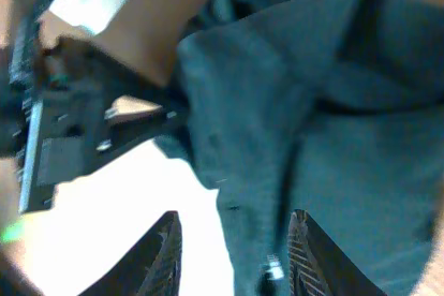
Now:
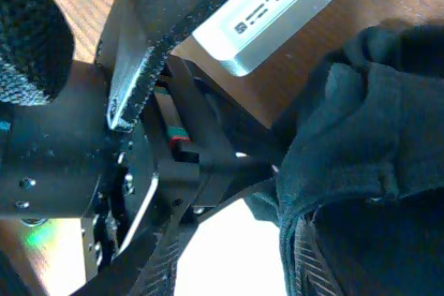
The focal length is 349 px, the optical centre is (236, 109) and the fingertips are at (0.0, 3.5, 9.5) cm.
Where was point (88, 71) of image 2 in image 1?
out of view
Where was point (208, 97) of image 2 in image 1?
[93, 59]
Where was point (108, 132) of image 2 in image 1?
[13, 87]
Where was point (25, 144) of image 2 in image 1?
out of view
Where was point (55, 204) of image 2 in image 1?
out of view
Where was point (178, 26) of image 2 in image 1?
[37, 4]
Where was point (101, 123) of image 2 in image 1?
[8, 84]
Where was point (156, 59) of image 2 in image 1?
[29, 28]
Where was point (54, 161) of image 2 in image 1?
out of view
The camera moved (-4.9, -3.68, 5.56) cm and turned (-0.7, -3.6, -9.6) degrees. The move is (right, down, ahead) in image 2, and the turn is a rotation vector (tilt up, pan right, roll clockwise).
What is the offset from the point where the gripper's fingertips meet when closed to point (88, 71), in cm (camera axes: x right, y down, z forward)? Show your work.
Match in image 1: out of view, so can't triangulate
Depth ≈ 12.1 cm
Right of the camera = (x − centre x) × depth ÷ focal length = (88 − 236) × 12.1 ÷ 349 = -5.1 cm
Down from the camera = (y − centre y) × depth ÷ focal length = (71 − 109) × 12.1 ÷ 349 = -1.3 cm
From the fingertips = (right, down, depth) − fingertips = (-5.1, -1.3, 12.1) − (0.0, 3.5, 9.5) = (-5.1, -4.8, 2.6) cm
Is that point where the fingertips would close? no
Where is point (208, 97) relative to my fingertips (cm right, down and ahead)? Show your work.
Match in image 1: (93, 59)
Lens distortion: small
Without the rotation = (93, 59) rotated by (0.7, 3.6, 9.6) degrees = (128, 35)
Disparity in x = 128 − 208 = -80 px
Pixels from centre = 128 − 236 = -108 px
Depth = (focal length × move right − pixels from centre × move ahead) ÷ disparity = (349 × (-4.9) − (-108) × 5.56) ÷ (-80) = (-1710.1 − (-600.48)) ÷ (-80) = -1109.62 ÷ (-80) = 13.9 cm
Right of the camera = (x − centre x) × depth ÷ focal length = (208 − 236) × 13.9 ÷ 349 = -1.1 cm
Down from the camera = (y − centre y) × depth ÷ focal length = (97 − 109) × 13.9 ÷ 349 = -0.5 cm
From the fingertips = (right, down, depth) − fingertips = (-1.1, -0.5, 13.9) − (0.0, 3.5, 9.5) = (-1.1, -4.0, 4.4) cm
Is that point where the fingertips would close? no
